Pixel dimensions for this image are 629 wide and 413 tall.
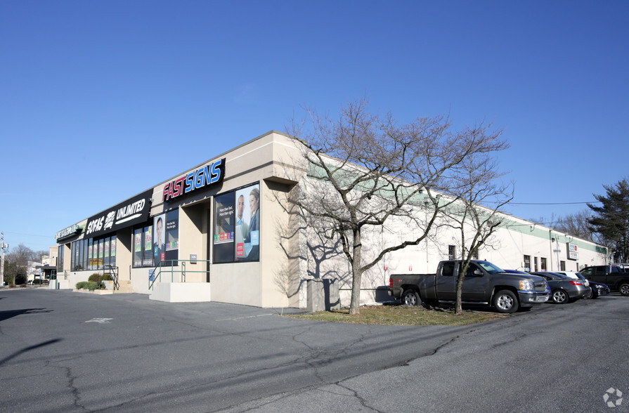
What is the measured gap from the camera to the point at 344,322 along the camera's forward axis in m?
13.9

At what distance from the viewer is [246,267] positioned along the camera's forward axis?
18.4m

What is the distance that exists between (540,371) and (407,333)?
4.78 meters

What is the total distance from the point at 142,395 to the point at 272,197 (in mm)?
12382

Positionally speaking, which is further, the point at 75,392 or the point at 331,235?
the point at 331,235

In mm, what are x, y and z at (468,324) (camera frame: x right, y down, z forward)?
(4660, 3586, 13266)

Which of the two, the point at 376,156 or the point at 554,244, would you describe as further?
the point at 554,244

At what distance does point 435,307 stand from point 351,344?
932cm

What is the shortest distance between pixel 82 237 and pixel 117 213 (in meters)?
11.9

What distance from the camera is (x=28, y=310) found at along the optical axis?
1753 centimetres

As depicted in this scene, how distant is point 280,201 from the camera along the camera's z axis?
18547mm

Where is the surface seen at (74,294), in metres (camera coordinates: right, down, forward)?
(-16.05, 5.91, 29.34)

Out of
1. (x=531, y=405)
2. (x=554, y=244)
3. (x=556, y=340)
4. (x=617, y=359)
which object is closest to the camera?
(x=531, y=405)

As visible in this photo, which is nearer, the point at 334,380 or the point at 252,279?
the point at 334,380

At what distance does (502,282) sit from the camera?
16.1 metres

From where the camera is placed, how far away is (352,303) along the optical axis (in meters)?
15.8

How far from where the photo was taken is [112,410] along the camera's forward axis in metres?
5.69

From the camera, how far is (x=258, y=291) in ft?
57.2

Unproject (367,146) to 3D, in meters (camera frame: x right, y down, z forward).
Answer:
(1.90, -2.14, 15.60)

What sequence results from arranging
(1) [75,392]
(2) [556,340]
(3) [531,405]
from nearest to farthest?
(3) [531,405], (1) [75,392], (2) [556,340]

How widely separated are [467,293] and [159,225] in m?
18.1

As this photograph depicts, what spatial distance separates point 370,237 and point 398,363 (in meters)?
13.7

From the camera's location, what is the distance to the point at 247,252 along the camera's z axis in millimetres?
18391
